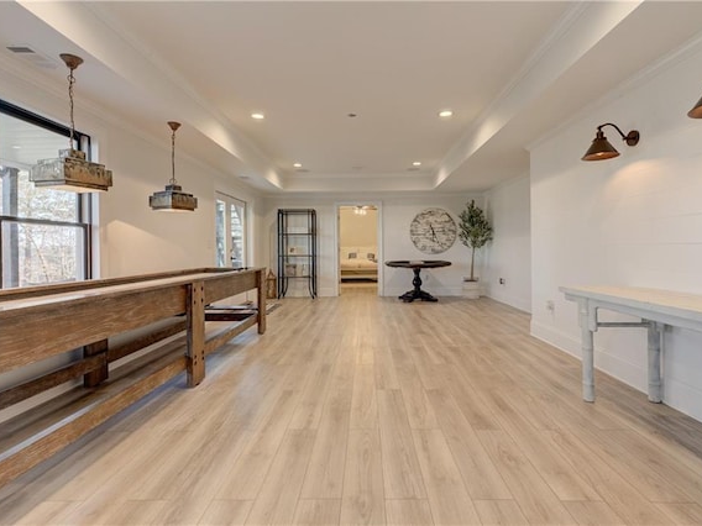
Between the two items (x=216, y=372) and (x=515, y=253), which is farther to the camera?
(x=515, y=253)

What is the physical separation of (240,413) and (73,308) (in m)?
1.14

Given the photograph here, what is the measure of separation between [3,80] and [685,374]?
4.63 m

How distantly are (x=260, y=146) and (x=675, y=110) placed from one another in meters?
4.59

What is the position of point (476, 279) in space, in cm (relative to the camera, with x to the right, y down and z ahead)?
(257, 34, 798)

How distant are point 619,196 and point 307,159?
452 centimetres

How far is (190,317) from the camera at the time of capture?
2910 mm

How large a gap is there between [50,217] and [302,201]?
5.76 meters

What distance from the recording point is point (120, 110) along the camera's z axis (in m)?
3.24

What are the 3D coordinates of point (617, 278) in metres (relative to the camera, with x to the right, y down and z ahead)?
(2.05, 0.12, 3.02)

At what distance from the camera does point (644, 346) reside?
108 inches

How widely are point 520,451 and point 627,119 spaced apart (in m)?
2.52

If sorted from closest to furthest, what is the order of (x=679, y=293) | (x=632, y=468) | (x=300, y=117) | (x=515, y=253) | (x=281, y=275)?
(x=632, y=468) → (x=679, y=293) → (x=300, y=117) → (x=515, y=253) → (x=281, y=275)

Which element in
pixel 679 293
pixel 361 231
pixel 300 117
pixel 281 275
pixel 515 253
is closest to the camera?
pixel 679 293

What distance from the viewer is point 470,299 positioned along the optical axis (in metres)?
7.66

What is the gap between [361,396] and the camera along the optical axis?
266 cm

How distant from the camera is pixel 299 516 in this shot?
4.85 feet

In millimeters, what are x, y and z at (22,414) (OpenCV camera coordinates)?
(-1991, 918, 2292)

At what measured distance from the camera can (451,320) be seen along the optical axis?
18.0ft

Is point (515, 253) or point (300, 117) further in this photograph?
point (515, 253)

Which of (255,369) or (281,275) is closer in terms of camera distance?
(255,369)

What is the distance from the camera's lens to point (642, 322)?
2.57 m

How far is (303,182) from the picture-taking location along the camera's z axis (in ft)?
25.1
